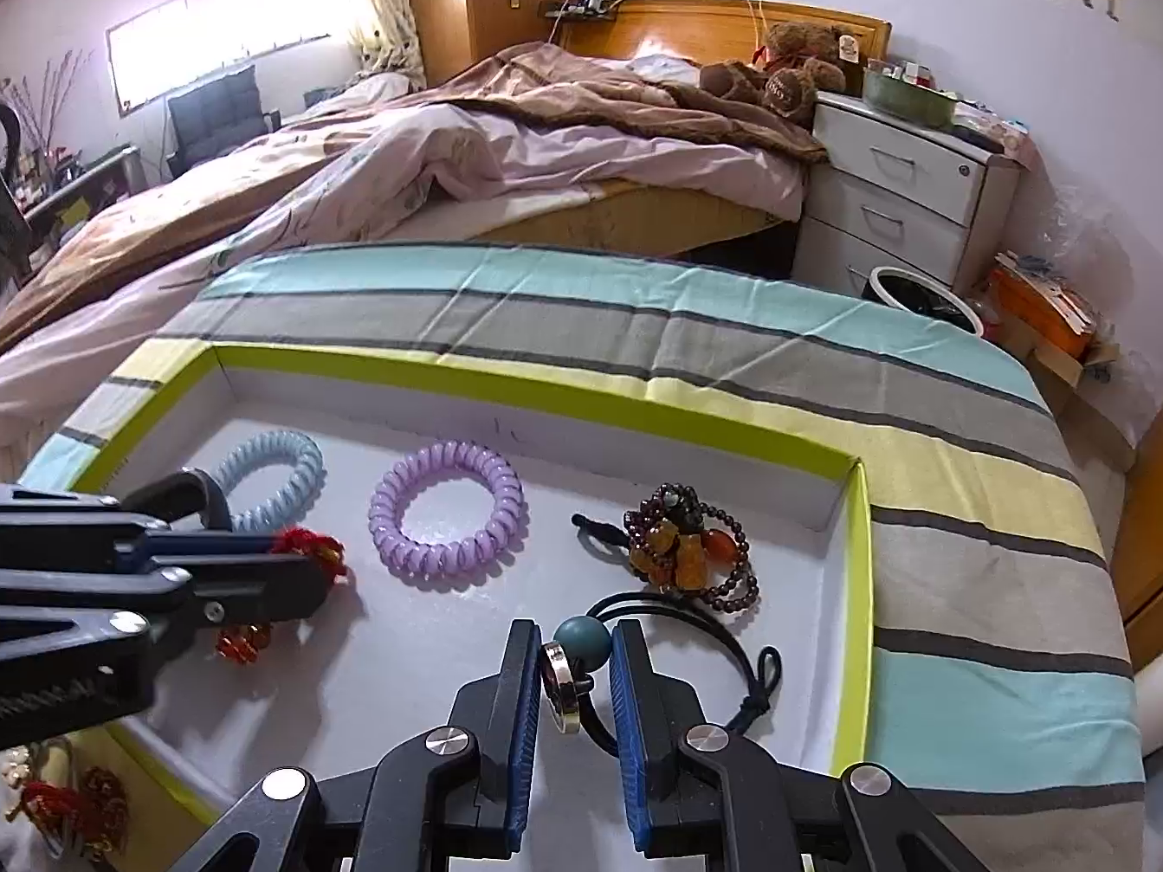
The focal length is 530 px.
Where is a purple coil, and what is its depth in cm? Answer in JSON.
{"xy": [403, 553], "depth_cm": 15.6}
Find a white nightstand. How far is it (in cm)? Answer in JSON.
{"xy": [903, 194], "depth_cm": 77.0}
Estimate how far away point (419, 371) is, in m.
0.181
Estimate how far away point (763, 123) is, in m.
0.883
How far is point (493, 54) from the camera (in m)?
1.618
